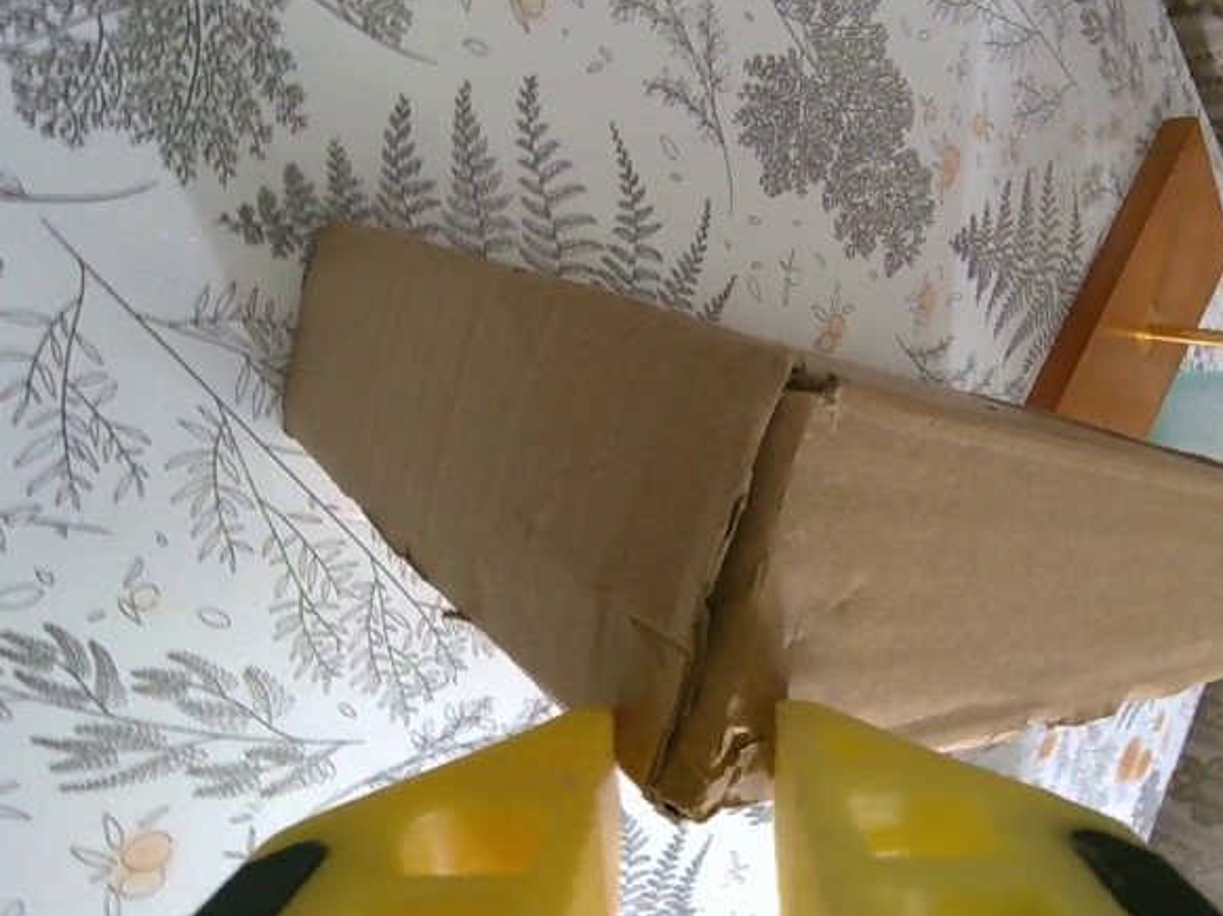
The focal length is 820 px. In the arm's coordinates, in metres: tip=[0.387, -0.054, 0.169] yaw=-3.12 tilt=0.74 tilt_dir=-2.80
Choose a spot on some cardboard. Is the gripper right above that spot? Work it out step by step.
Cardboard: at (699, 521)
Going straight down, the gripper lands at: (696, 747)
Offset right in the picture ≈ 0.004 m
Offset up in the picture ≈ 0.026 m
Picture right, in the arm's axes = (cos(yaw), sin(yaw)) = (cos(-3.12), sin(-3.12)) = (-1.000, -0.022)
Picture up, in the arm's axes = (-sin(yaw), cos(yaw)) = (0.022, -1.000)
Move = offset right * picture right + offset up * picture up = 0.004 * (-1.000, -0.022) + 0.026 * (0.022, -1.000) = (-0.003, -0.026) m
Goal = tip + move = (0.387, -0.054) + (-0.003, -0.026) = (0.384, -0.080) m
Distance to move = sqrt((-0.003)^2 + (-0.026)^2) = 0.026 m
Lined up (within 0.02 m)? 0.026 >= 0.02, so no
